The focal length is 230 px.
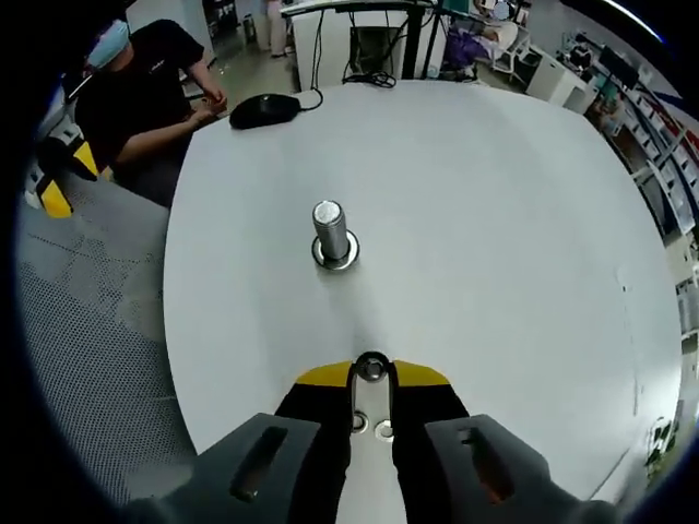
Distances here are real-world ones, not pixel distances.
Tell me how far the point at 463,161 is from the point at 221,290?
29.9cm

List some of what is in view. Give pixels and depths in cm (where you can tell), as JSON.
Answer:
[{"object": "thick threaded stud", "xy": [331, 231], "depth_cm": 13.5}, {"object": "grey mesh chair", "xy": [76, 328]}, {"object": "black mouse", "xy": [265, 109], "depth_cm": 24.9}, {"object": "small metal washer", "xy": [372, 368], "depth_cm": 12.0}, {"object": "seated person", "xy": [153, 87]}]

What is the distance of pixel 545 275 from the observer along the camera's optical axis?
0.189 metres

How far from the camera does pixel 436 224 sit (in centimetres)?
20.7

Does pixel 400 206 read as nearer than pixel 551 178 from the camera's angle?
Yes

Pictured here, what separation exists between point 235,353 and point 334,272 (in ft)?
0.367

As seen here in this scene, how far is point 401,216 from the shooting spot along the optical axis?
0.688 ft

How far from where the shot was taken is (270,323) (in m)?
0.174

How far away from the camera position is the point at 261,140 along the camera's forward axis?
0.839 ft

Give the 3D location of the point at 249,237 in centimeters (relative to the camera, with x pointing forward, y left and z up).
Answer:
(20.2, 10.7, 2.4)

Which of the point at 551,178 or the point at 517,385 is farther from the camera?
the point at 551,178

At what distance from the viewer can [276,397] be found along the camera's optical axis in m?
0.151

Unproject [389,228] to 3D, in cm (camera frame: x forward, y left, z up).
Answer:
(20.5, -2.5, 3.0)

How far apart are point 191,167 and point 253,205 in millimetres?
157

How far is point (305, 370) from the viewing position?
0.161 m

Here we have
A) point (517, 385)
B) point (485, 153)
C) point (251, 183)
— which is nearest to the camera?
point (517, 385)

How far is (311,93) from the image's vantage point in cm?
30.2

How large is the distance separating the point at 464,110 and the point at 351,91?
0.189 m
